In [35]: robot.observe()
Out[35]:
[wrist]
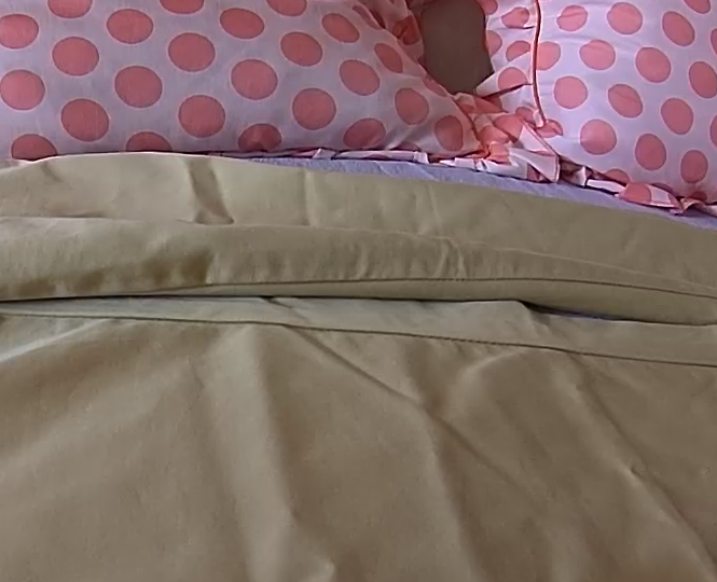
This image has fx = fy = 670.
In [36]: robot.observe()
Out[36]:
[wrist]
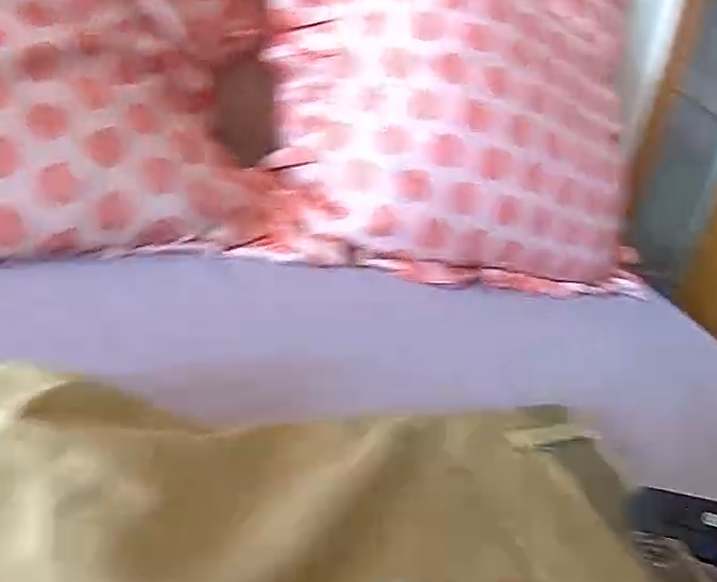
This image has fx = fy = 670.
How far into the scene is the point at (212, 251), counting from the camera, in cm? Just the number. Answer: 47.6
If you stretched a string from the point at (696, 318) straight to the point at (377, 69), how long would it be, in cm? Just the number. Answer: 168.5
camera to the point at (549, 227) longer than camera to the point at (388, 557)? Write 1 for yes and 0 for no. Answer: 1
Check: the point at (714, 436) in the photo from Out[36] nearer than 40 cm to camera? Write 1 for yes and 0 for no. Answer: 0
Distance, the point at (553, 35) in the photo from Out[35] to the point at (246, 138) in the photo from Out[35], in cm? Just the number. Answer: 27.2
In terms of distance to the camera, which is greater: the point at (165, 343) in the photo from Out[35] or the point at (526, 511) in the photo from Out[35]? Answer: point at (165, 343) in the photo from Out[35]
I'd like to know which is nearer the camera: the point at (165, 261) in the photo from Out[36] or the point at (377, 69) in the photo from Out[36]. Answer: point at (165, 261) in the photo from Out[36]
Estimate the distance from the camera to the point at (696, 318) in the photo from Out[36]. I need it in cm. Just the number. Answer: 185.4
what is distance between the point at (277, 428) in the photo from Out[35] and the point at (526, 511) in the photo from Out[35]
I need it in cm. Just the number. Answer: 6.6
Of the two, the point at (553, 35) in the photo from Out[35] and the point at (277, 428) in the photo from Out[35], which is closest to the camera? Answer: point at (277, 428) in the photo from Out[35]
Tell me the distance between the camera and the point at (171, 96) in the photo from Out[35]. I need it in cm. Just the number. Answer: 39.6
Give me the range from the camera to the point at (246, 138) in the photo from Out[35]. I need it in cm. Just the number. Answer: 42.0
